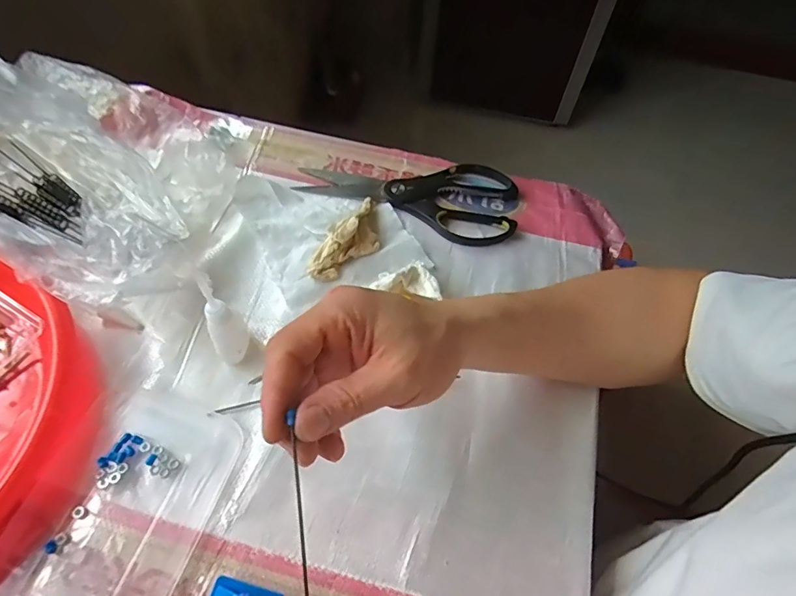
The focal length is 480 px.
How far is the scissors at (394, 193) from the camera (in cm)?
48.0
